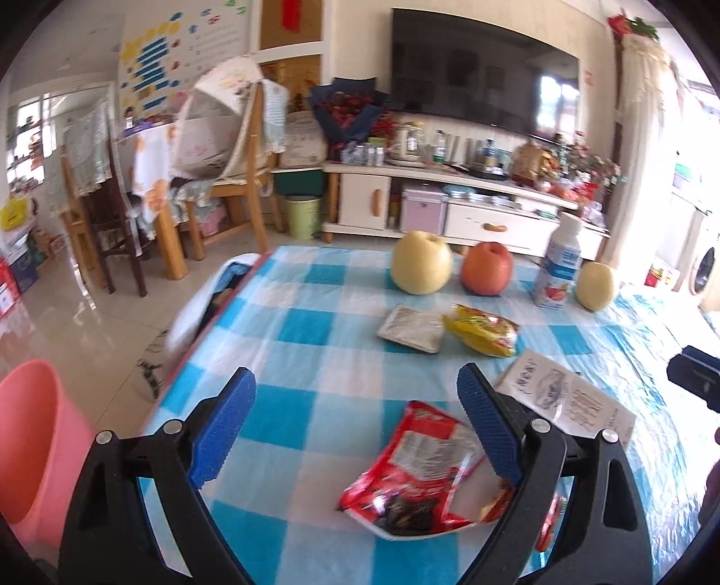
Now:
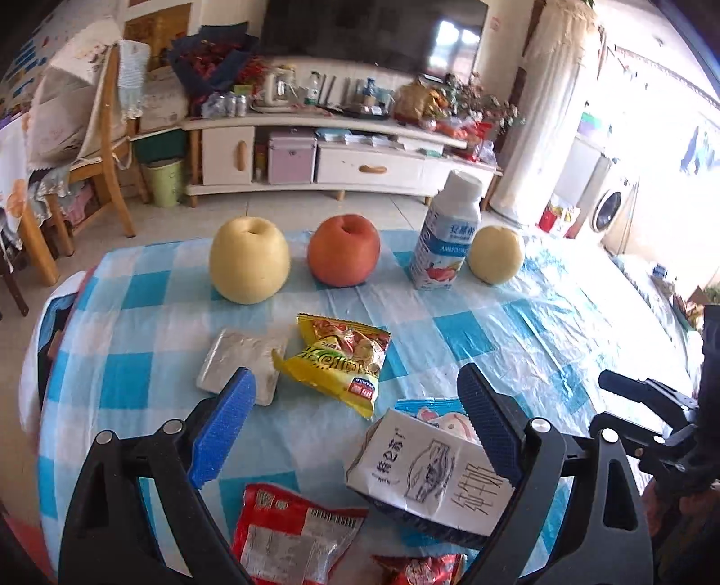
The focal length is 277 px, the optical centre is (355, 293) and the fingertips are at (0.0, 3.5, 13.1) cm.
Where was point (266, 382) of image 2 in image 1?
[432, 339]
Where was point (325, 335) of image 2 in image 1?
[476, 315]
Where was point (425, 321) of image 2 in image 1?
[543, 326]
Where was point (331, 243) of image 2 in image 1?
[481, 259]
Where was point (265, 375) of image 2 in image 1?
[431, 336]
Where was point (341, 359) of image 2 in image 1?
[490, 326]
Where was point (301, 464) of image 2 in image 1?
[451, 396]
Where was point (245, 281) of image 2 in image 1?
[420, 274]
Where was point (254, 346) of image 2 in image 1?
[424, 318]
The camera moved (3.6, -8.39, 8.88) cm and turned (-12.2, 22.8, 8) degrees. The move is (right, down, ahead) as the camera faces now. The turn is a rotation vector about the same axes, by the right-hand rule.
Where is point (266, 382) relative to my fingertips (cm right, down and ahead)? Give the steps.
Match in image 1: (432, 339)
Lens distortion: small
With the camera's turn undone = (432, 339) rotated by (12.2, -22.8, -8) degrees = (321, 275)
Disparity in y = 275 - 382 = -107 px
Pixels from centre = 275 - 293 = -18 px
Depth = (focal length * move down - pixels from centre * move ahead) / disparity = (277 * (-8.39) - (-18) * 8.88) / (-107) = (-2324.03 - (-159.84)) / (-107) = -2164.19 / (-107) = 20.2 cm
Right of the camera ≈ -7.1 cm
Down from the camera ≈ 7.0 cm
Offset = (right, down, depth) - fingertips = (-7.1, 7.0, 20.2) - (0.0, 3.5, 13.1) = (-7.1, 3.5, 7.1) cm
If I closed now, would that point be between the fingertips? no
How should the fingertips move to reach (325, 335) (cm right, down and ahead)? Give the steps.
Match in image 1: (476, 315)
Lens distortion: small
With the camera's turn undone = (476, 315) rotated by (12.2, -22.8, -8) degrees = (357, 247)
Disparity in y = 247 - 335 = -88 px
Pixels from centre = 247 - 293 = -46 px
Depth = (focal length * move down - pixels from centre * move ahead) / disparity = (277 * (-8.39) - (-46) * 8.88) / (-88) = (-2324.03 - (-408.48)) / (-88) = -1915.55 / (-88) = 21.8 cm
Right of the camera = (x - centre x) * depth / focal length = (325 - 355) * 21.8 / 277 = -2.4 cm
Down from the camera = (y - centre y) * depth / focal length = (335 - 293) * 21.8 / 277 = 3.3 cm
Offset = (right, down, depth) - fingertips = (-2.4, 3.3, 21.8) - (0.0, 3.5, 13.1) = (-2.4, -0.2, 8.7) cm
If I closed now, would that point be between the fingertips? no
